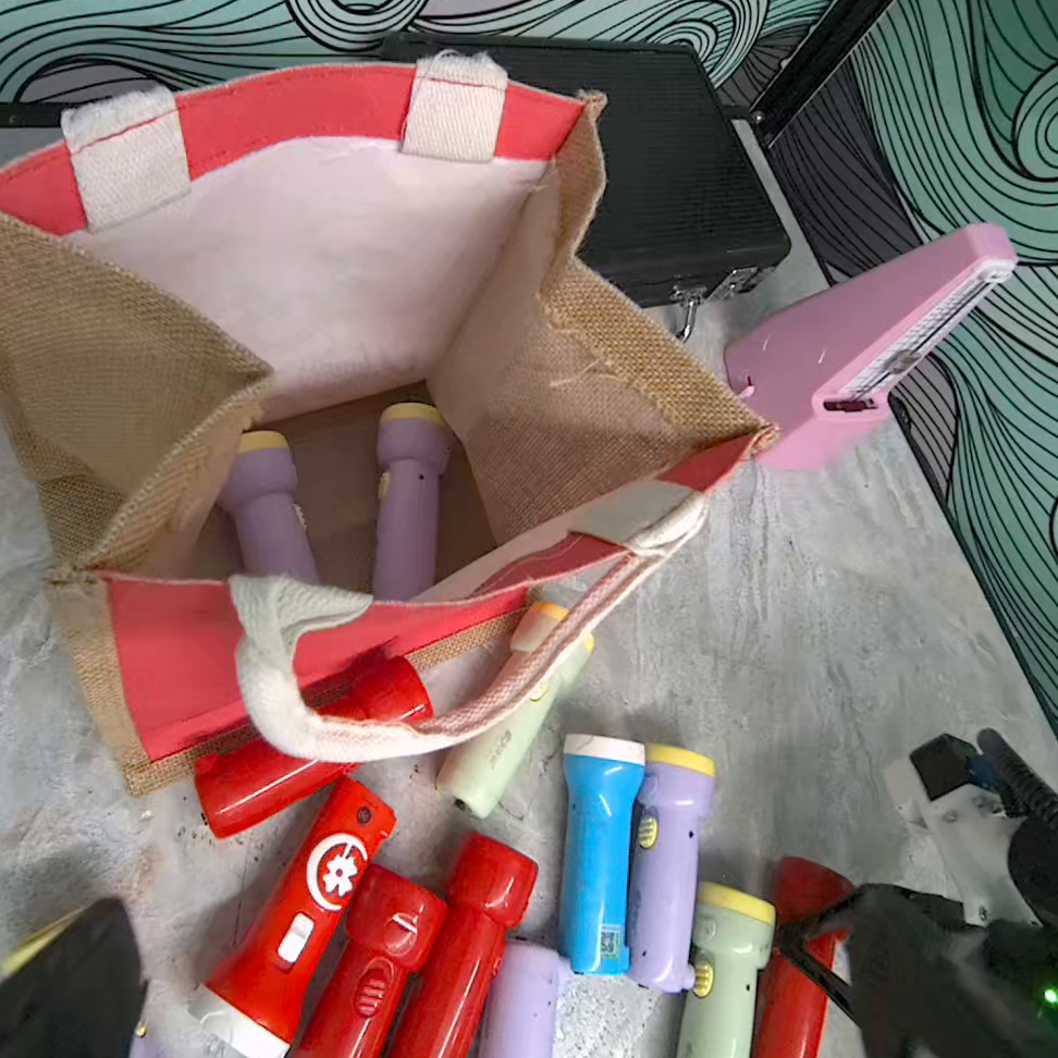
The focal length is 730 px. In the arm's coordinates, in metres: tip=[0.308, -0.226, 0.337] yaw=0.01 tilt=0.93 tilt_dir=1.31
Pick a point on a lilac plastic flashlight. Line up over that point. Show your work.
Lilac plastic flashlight: pixel (516, 1049)
Where the gripper would land: (271, 863)
Offset right in the picture ~ 0.122 m
Offset up in the picture ~ -0.078 m
Picture right, in the arm's axes = (cos(yaw), sin(yaw)) = (cos(0.01), sin(0.01)) = (1.000, 0.010)
Picture up, in the arm's axes = (-sin(yaw), cos(yaw)) = (-0.010, 1.000)
Move = offset right * picture right + offset up * picture up = 0.122 * (1.000, 0.010) + (-0.078) * (-0.010, 1.000) = (0.123, -0.077) m
New position = tip + move = (0.308, -0.226) + (0.123, -0.077) = (0.431, -0.303) m
Distance to move = sqrt(0.123**2 + (-0.077)**2) = 0.145 m
Already lined up (within 0.02 m)? 0.145 >= 0.02, so no
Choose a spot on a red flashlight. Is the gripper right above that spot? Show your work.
Red flashlight: pixel (247, 1004)
Where the gripper would land: (271, 863)
Offset right in the picture ~ -0.008 m
Offset up in the picture ~ -0.052 m
Picture right, in the arm's axes = (cos(yaw), sin(yaw)) = (cos(0.01), sin(0.01)) = (1.000, 0.010)
Picture up, in the arm's axes = (-sin(yaw), cos(yaw)) = (-0.010, 1.000)
Move = offset right * picture right + offset up * picture up = -0.008 * (1.000, 0.010) + (-0.052) * (-0.010, 1.000) = (-0.007, -0.052) m
New position = tip + move = (0.308, -0.226) + (-0.007, -0.052) = (0.301, -0.278) m
Distance to move = sqrt((-0.007)**2 + (-0.052)**2) = 0.052 m
Lined up (within 0.02 m)? 0.052 >= 0.02, so no
